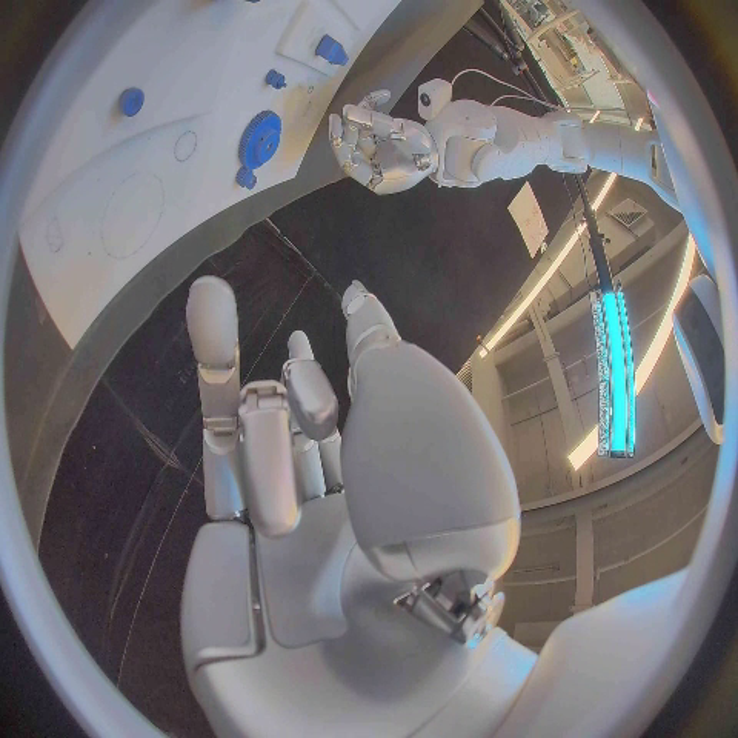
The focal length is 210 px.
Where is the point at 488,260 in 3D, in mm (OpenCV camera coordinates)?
(670, -457, 926)

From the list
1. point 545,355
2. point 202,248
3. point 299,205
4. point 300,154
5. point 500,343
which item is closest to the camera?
point 202,248

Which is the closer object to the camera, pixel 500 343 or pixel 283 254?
pixel 283 254

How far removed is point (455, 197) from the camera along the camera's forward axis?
813 millimetres

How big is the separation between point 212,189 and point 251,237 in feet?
2.397

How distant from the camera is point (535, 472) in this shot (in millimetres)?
1872

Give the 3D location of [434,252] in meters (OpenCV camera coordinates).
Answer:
(0.355, -0.452, 0.921)

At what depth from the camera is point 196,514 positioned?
49.2 cm

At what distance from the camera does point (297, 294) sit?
0.863 metres

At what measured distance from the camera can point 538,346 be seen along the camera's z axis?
2.390 meters

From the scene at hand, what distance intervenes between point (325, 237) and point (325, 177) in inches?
16.68

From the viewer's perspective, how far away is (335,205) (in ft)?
2.711

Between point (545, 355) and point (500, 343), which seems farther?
point (500, 343)

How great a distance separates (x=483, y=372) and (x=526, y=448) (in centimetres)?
102.5

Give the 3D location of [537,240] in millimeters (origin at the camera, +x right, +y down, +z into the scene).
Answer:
(1013, -590, 855)

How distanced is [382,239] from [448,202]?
362mm

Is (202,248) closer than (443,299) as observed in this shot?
Yes

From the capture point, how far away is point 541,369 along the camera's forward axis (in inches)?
89.23

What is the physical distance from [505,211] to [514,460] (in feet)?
8.167

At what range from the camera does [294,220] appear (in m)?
0.839

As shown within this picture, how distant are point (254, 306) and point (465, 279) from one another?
39.47 inches

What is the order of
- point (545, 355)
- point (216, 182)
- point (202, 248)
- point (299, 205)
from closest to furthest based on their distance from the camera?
point (216, 182)
point (202, 248)
point (299, 205)
point (545, 355)

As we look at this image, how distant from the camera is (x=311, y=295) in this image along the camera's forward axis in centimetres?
90.6
